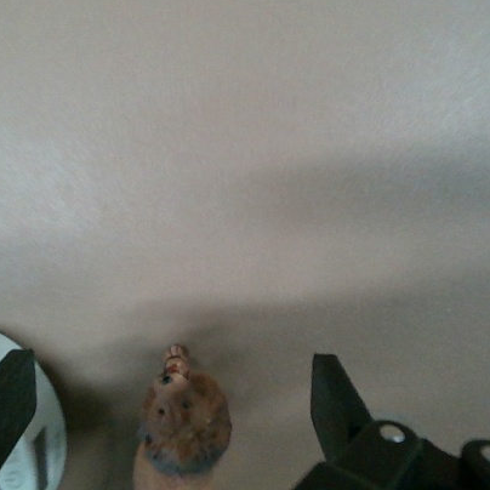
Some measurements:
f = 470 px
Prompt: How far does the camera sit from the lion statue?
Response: approx. 0.149 metres

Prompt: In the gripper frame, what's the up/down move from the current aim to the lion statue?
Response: down by 0.008 metres

